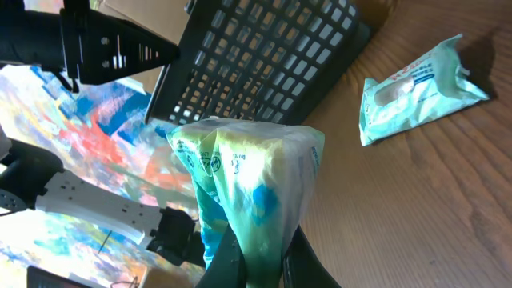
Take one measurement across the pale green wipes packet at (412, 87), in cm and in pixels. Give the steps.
True size: about 5.9 cm
Edge pixels: (405, 68), (426, 123)
Apparent size = sqrt((426 - 405)^2 + (123 - 68)^2) = 59 px
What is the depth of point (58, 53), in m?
0.267
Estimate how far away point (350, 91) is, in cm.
41.9
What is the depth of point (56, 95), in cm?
97.6
